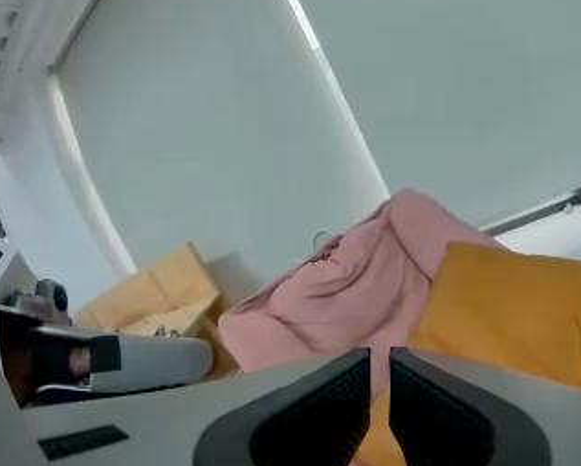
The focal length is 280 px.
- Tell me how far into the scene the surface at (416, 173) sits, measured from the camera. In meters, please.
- It's 0.982 m away.
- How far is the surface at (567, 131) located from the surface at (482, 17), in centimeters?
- It's about 55.2 cm.
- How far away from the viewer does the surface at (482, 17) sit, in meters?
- It's roughly 0.632 m from the lens.
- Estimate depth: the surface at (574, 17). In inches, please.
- 17.9 in, roughly.
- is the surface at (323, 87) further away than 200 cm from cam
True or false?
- False
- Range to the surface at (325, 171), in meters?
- Looks like 1.166 m.
